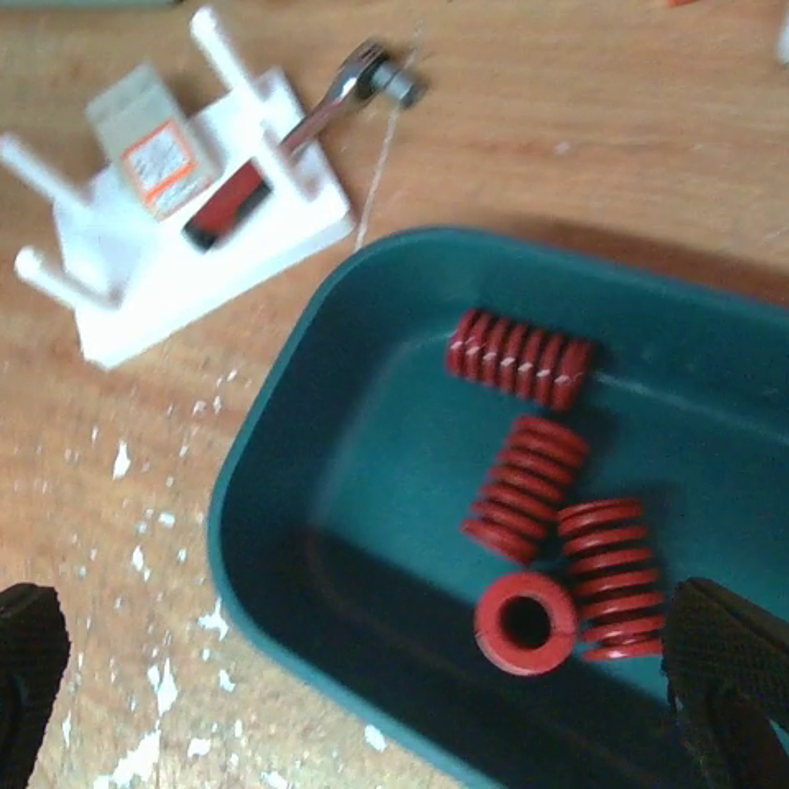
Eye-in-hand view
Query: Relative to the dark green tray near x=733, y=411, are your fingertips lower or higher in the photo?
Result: Lower.
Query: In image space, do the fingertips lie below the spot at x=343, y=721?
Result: No.
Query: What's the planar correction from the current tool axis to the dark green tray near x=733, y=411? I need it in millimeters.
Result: Right: 138 mm / down: 41 mm.
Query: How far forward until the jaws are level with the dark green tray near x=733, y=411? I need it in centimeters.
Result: Approx. 14.1 cm.
